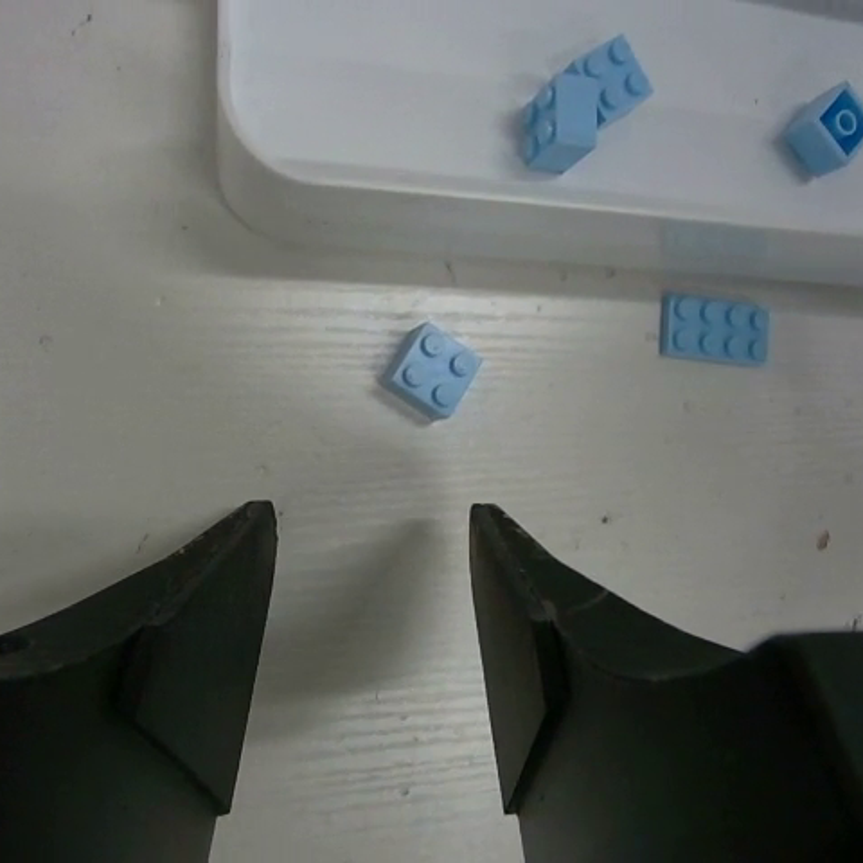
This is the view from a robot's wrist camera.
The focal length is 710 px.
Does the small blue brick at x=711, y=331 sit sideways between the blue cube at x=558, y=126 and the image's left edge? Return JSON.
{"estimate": "no"}
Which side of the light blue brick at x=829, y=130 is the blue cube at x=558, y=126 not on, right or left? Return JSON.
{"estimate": "right"}
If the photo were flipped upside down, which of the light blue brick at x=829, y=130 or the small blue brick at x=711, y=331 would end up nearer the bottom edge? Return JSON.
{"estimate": "the light blue brick"}
